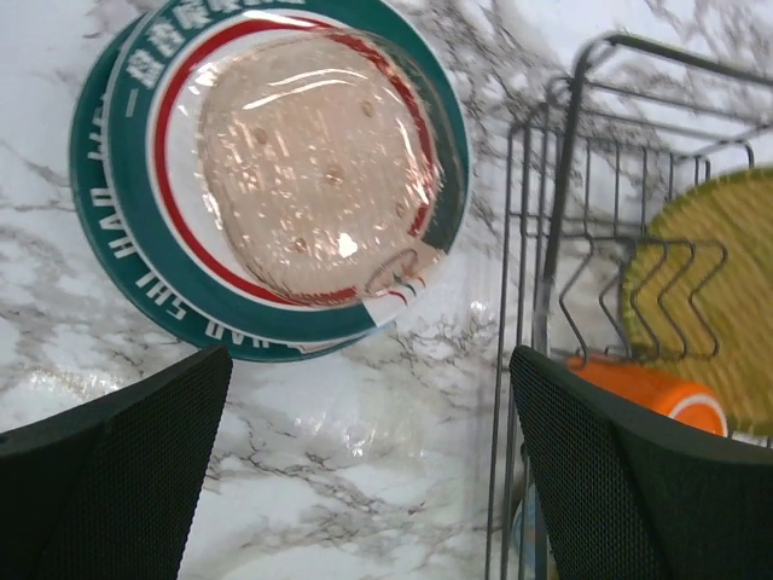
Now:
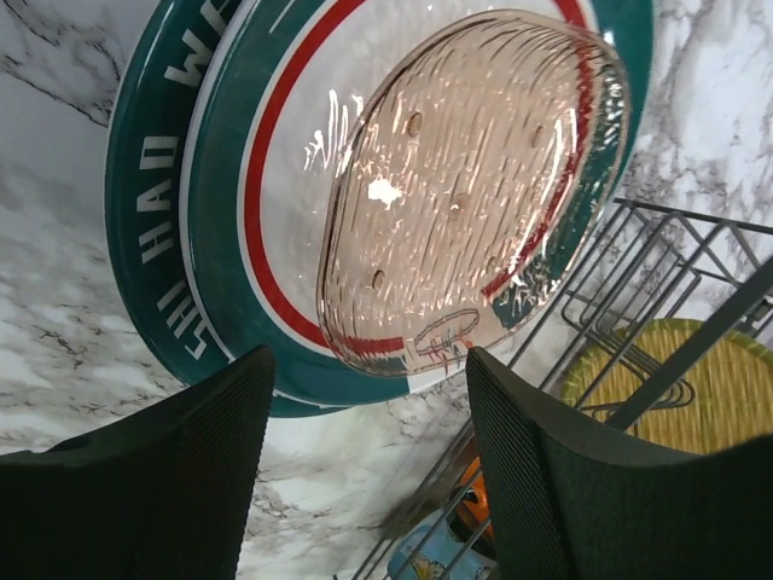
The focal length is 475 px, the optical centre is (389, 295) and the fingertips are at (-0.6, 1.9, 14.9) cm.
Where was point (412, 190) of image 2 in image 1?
[287, 177]
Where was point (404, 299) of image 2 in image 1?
[335, 254]
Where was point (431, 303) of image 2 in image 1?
[363, 251]
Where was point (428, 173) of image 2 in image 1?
[291, 162]
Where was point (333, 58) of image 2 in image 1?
[185, 120]
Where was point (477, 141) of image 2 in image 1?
[318, 129]
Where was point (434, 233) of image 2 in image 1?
[328, 200]
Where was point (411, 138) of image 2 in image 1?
[264, 145]
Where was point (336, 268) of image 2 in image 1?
[259, 242]
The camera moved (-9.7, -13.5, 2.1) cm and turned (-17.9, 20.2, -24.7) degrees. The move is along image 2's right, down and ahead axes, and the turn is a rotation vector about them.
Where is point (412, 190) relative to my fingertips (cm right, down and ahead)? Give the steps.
Match in image 1: (287, 177)
Lens distortion: small
With the camera's turn undone = (287, 177) rotated by (17.9, -20.2, 24.7) degrees = (179, -117)
Disparity in y = -117 − 190 = -307 px
Pixels from centre = -117 − 295 = -412 px
Depth = (focal length × move down − pixels from centre × move ahead) / disparity = (475 × (-13.5) − (-412) × 2.1) / (-307) = (-6412.5 − (-865.2)) / (-307) = -5547.3 / (-307) = 18.1 cm
Right of the camera = (x − centre x) × depth / focal length = (412 − 389) × 18.1 / 475 = 0.9 cm
Down from the camera = (y − centre y) × depth / focal length = (190 − 295) × 18.1 / 475 = -4.0 cm
From the fingertips = (right, down, depth) − fingertips = (0.9, -4.0, 18.1) − (-0.6, 1.9, 14.9) = (1.5, -5.9, 3.2) cm
Is that point where the fingertips would close? no
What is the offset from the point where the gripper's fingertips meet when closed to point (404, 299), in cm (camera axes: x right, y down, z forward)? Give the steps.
Match in image 1: (335, 254)
Lens distortion: small
With the camera's turn undone = (335, 254) rotated by (17.9, -20.2, 24.7) degrees = (205, 20)
Disparity in y = 20 − 299 = -279 px
Pixels from centre = 20 − 295 = -275 px
Depth = (focal length × move down − pixels from centre × move ahead) / disparity = (475 × (-13.5) − (-275) × 2.1) / (-279) = (-6412.5 − (-577.5)) / (-279) = -5835 / (-279) = 20.9 cm
Right of the camera = (x − centre x) × depth / focal length = (404 − 389) × 20.9 / 475 = 0.7 cm
Down from the camera = (y − centre y) × depth / focal length = (299 − 295) × 20.9 / 475 = 0.2 cm
From the fingertips = (right, down, depth) − fingertips = (0.7, 0.2, 20.9) − (-0.6, 1.9, 14.9) = (1.3, -1.7, 6.0) cm
Is that point where the fingertips would close? no
